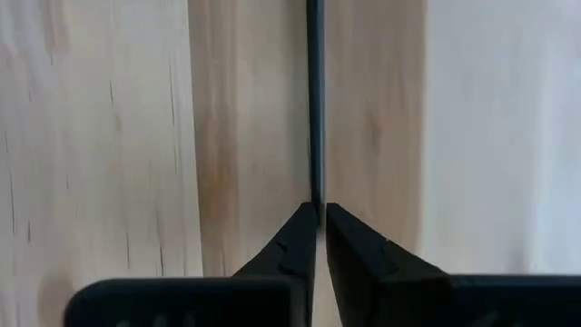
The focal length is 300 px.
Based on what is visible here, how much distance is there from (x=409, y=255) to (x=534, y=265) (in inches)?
3.41

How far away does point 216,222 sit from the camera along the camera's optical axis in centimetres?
11.8

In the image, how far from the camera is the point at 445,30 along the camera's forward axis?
0.106m

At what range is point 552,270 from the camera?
0.379ft

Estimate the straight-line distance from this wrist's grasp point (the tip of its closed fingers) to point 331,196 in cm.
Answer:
0.9

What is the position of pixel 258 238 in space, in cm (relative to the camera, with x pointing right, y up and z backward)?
(-1.5, -3.0, -11.8)

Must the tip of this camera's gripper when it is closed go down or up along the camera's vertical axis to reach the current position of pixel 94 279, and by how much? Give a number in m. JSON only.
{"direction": "down", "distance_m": 0.031}

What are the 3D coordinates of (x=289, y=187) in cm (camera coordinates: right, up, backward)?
(-0.3, -0.9, -11.5)

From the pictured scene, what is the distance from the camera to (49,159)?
0.385 feet

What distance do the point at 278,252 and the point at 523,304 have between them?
0.149 feet

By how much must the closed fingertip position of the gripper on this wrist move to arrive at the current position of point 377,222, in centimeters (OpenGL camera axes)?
(2.2, -0.5, -0.7)

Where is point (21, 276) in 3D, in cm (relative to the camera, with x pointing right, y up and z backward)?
(-11.8, -4.8, -12.4)

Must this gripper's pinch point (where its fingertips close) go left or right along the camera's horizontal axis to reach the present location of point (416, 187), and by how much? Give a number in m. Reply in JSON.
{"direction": "right", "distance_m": 0.036}

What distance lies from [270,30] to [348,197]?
0.228ft

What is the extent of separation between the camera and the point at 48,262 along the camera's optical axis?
12.3 cm

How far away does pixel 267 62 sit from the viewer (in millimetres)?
110

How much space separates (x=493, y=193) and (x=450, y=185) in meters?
0.017

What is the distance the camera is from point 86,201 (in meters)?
0.119

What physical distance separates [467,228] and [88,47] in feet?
0.536

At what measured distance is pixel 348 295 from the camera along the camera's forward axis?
77 mm

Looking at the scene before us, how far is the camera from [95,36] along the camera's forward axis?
0.111 metres
